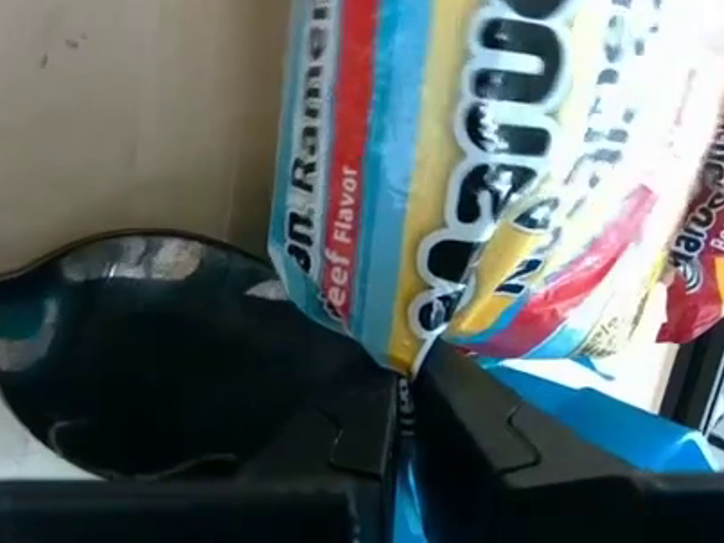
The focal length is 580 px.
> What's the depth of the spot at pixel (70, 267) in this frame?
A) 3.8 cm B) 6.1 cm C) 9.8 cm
C
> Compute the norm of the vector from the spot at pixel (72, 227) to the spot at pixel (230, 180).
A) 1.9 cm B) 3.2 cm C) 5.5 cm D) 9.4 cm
B
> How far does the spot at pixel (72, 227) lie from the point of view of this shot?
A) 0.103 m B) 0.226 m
A
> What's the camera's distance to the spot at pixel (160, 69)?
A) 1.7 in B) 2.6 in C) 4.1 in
C
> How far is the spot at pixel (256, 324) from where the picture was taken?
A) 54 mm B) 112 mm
B
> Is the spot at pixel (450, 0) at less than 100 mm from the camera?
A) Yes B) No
A
